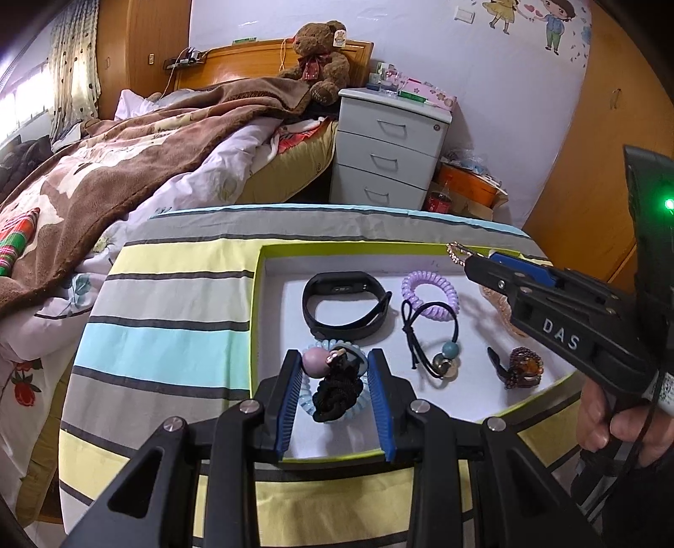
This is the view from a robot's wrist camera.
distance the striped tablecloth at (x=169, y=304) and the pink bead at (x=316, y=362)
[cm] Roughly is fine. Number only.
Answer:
14
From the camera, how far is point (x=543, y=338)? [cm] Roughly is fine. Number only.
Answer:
8
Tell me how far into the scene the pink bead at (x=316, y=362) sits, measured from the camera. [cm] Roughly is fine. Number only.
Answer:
11
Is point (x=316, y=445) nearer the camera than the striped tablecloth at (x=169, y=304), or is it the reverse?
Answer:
point (x=316, y=445)
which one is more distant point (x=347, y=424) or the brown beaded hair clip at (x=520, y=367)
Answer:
brown beaded hair clip at (x=520, y=367)
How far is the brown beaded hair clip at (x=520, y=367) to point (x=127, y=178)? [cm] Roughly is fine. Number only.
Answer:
70
